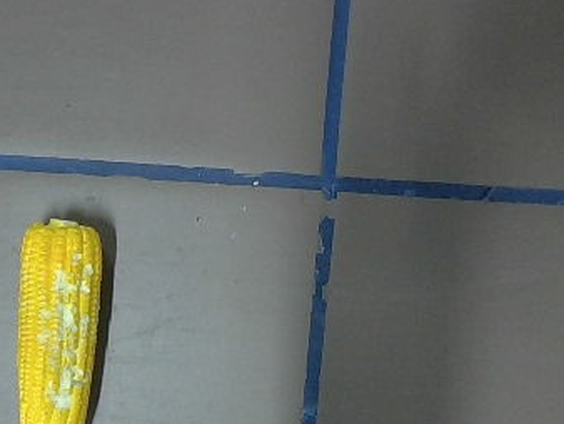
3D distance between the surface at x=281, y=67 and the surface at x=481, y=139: 136 mm
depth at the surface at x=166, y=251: 513 mm
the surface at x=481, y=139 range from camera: 519 mm
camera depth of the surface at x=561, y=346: 531 mm
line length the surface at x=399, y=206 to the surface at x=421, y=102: 67 mm
